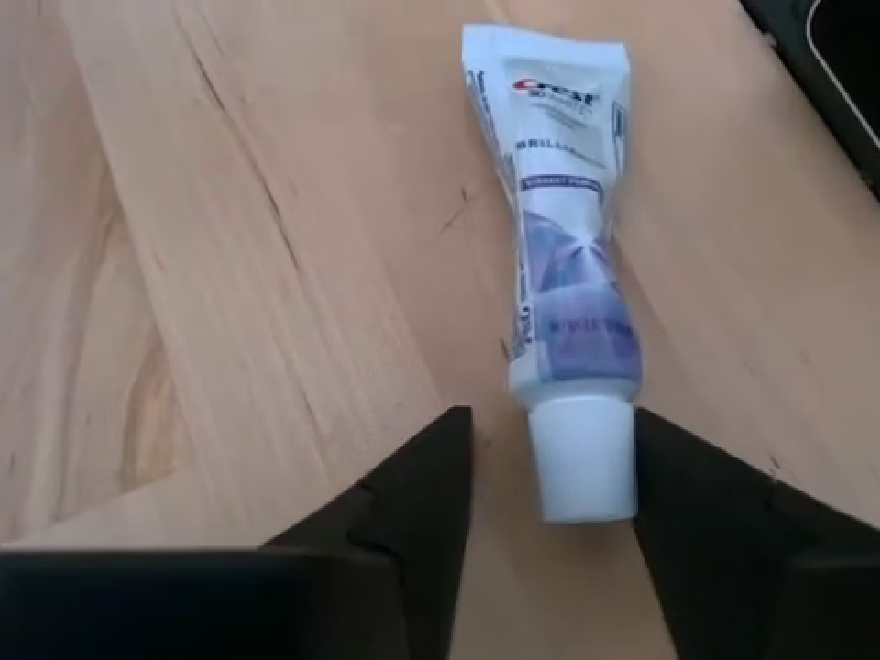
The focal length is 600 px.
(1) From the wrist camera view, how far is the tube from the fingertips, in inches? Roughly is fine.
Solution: 3
